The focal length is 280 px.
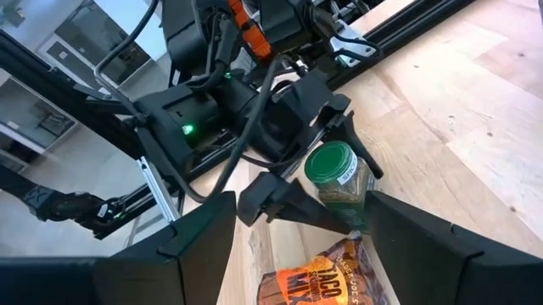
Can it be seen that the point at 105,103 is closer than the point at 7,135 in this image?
Yes

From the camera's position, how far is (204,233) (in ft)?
0.23

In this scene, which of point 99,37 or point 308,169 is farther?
point 99,37

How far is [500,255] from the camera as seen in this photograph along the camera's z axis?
0.189 ft

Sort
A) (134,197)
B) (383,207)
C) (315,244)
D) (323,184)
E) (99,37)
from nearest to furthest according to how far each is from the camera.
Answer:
(383,207) < (323,184) < (315,244) < (134,197) < (99,37)

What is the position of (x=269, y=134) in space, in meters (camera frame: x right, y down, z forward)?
(-0.003, -0.019, 0.261)

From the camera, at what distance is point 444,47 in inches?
15.22

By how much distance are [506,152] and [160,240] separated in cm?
31.3

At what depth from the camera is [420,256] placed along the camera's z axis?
7.2 centimetres

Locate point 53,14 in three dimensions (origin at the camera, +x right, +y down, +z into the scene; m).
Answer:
(-3.269, -2.084, 4.055)

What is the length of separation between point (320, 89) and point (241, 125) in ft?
0.28

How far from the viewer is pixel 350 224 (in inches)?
10.76

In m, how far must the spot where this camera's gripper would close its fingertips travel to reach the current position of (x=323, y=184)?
0.12

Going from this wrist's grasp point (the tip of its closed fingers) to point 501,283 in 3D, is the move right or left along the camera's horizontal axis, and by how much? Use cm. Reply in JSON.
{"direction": "right", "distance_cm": 3.1}

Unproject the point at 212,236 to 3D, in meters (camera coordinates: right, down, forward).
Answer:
(-0.017, 0.023, 0.077)

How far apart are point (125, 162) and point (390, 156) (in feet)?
11.60

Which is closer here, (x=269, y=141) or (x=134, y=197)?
(x=269, y=141)

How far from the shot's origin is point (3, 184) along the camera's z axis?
1.636ft

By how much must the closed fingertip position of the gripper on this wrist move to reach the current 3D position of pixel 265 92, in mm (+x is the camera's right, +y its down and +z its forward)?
(-17, -72, 131)

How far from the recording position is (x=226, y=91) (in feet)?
0.88

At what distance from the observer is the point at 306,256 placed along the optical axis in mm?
312

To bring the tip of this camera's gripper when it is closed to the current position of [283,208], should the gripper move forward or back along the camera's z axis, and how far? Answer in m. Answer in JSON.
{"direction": "forward", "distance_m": 0.135}

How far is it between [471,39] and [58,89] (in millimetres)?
594

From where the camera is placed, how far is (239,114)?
0.27 metres

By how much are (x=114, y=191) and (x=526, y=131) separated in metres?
3.35

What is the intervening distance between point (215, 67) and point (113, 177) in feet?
11.47

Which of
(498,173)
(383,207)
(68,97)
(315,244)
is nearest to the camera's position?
(383,207)
